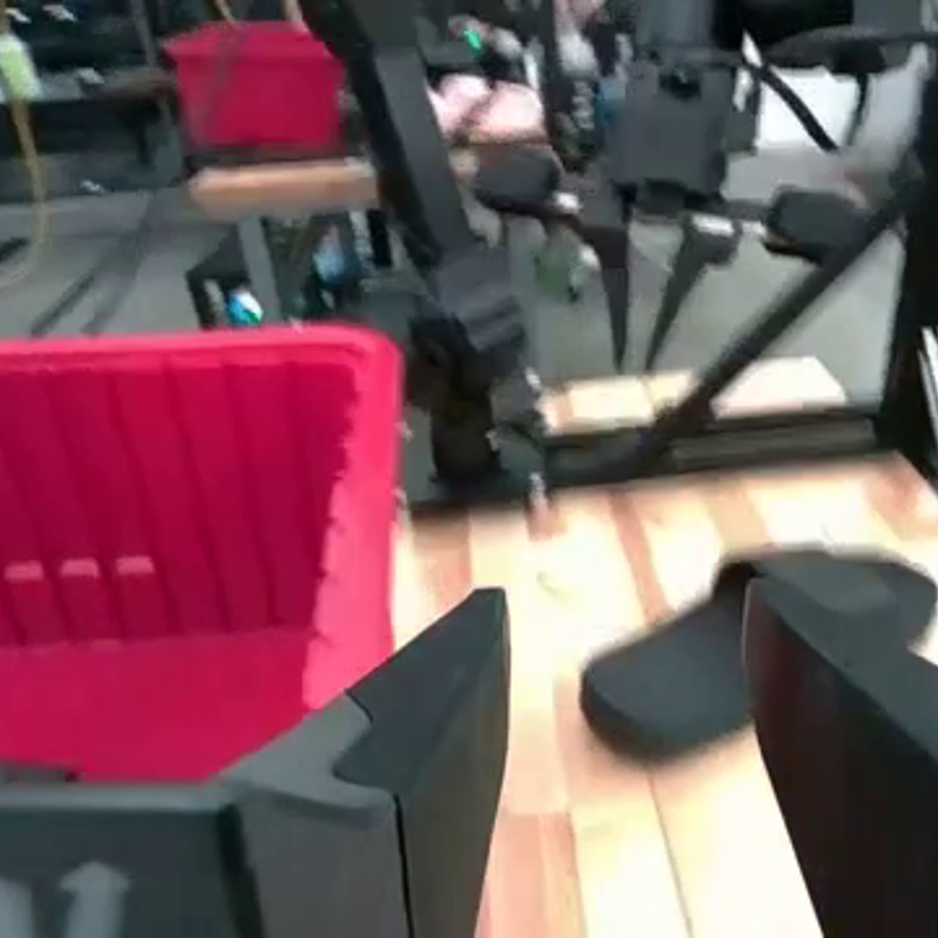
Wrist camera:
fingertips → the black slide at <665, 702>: 37 cm
